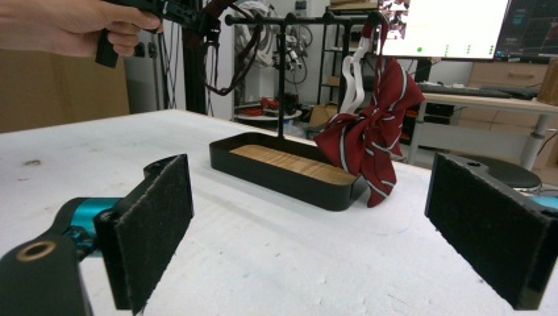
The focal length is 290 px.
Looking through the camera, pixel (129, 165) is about 15 inches away.
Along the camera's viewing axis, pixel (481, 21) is 55 inches out.
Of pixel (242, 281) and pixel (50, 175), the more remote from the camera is pixel (50, 175).
